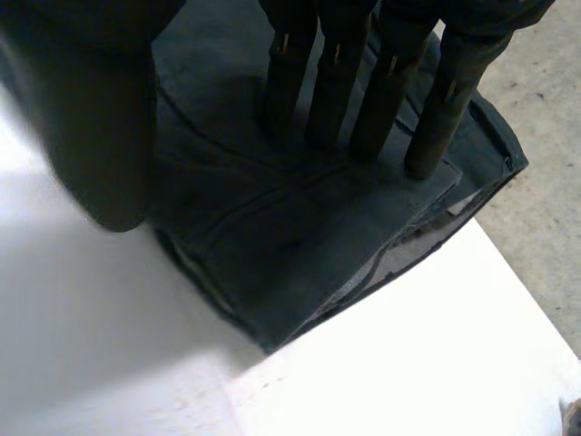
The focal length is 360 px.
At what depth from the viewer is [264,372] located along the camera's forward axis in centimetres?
13.1

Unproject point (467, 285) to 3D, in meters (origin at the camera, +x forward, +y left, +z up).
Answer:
(0.335, -0.169, -0.067)

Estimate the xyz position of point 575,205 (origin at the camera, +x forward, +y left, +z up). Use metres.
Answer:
(0.487, -0.396, 0.013)

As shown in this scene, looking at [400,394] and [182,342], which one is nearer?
[182,342]

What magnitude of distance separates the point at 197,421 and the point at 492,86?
60.4 centimetres

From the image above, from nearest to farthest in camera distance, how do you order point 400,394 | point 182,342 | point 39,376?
point 39,376 < point 182,342 < point 400,394

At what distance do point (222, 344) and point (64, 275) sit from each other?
0.056 meters

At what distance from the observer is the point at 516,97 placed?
0.519m

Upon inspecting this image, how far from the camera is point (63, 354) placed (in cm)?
9.8

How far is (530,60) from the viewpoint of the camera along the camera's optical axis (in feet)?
1.658

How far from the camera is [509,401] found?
0.251 meters

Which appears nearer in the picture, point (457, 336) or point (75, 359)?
point (75, 359)

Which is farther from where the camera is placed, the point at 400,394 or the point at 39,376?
the point at 400,394

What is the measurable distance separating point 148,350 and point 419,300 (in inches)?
7.36

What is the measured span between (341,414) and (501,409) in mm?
162

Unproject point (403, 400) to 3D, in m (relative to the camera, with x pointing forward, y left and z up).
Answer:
(0.171, -0.056, -0.089)

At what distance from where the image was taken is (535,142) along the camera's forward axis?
0.509 m

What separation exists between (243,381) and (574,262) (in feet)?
1.818

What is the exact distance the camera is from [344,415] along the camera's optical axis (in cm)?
14.2

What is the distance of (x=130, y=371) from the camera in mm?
105

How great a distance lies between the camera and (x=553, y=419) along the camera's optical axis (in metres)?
0.289

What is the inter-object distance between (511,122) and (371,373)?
0.509 meters

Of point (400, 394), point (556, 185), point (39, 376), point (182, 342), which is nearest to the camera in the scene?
point (39, 376)
